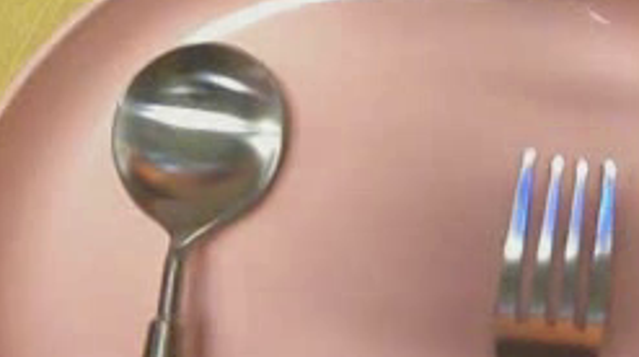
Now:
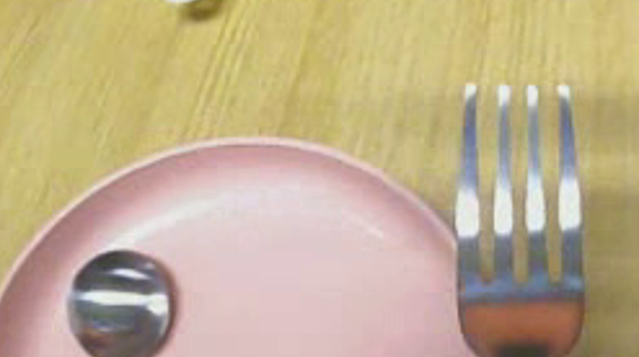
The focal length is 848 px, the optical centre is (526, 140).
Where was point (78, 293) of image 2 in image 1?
[137, 104]
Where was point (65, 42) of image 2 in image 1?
out of view
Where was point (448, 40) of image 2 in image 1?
out of view
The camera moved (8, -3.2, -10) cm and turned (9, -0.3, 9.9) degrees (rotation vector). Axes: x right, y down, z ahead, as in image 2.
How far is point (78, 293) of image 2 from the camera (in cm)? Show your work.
Same point in image 1: (137, 104)
Lens distortion: too large to triangulate
Estimated depth ≈ 29.6 cm
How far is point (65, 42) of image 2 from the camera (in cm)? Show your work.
Same point in image 1: out of view, so can't triangulate
Estimated depth ≈ 39.6 cm
